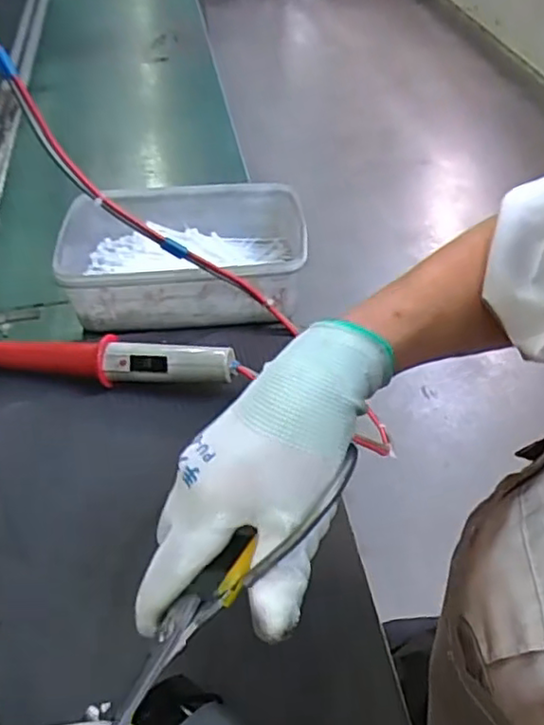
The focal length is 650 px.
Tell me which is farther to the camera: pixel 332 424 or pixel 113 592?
pixel 113 592

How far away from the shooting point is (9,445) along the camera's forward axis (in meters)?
0.514

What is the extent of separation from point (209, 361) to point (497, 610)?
13.51 inches

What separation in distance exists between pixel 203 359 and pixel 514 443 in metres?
0.998

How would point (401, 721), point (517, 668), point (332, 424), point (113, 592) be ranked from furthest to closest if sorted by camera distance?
point (113, 592)
point (401, 721)
point (332, 424)
point (517, 668)

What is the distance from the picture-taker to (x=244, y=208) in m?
0.682

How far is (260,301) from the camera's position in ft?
1.907

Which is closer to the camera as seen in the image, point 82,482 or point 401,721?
point 401,721

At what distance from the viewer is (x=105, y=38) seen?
1.225 m

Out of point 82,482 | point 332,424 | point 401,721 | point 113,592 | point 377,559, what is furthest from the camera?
point 377,559

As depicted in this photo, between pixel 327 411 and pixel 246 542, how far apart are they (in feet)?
0.242

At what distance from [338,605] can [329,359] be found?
0.524ft

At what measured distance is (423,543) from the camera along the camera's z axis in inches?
49.08

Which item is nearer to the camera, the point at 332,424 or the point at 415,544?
the point at 332,424

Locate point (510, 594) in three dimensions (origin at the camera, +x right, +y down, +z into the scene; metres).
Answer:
(0.079, 0.077, 0.210)

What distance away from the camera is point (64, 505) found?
474 millimetres

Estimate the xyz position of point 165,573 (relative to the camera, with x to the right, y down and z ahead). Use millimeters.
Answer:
(-52, 104, 314)

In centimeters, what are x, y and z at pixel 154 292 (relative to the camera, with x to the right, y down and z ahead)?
(-10.2, -6.0, 57.3)

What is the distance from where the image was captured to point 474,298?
13.74 inches

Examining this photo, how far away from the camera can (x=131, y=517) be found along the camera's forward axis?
460mm

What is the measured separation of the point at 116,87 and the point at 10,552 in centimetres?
102.0

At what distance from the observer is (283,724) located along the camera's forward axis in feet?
1.161

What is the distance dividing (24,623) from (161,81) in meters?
0.999
